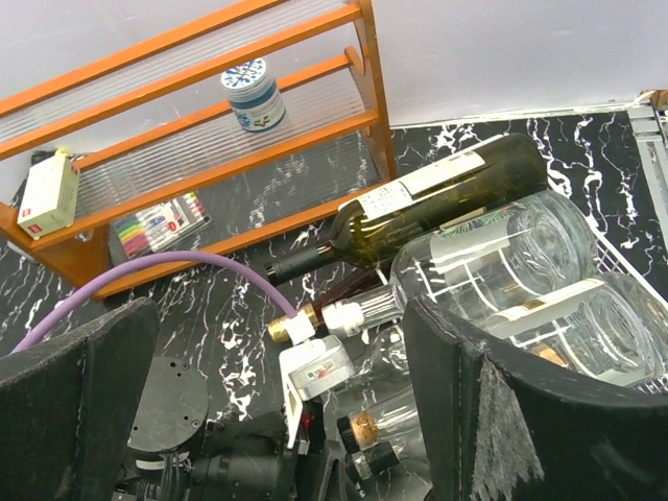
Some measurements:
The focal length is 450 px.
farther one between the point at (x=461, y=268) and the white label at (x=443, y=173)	the white label at (x=443, y=173)
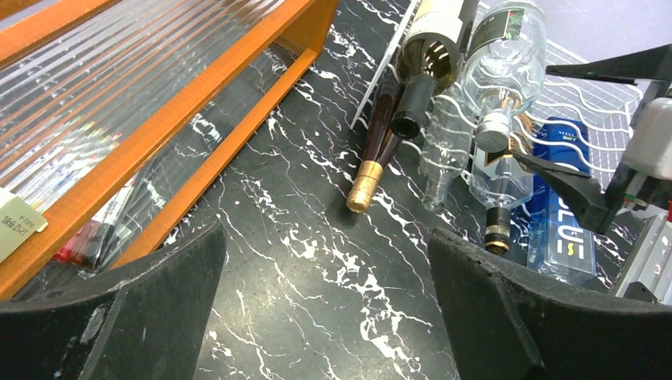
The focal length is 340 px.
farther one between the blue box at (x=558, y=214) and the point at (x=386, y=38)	the point at (x=386, y=38)
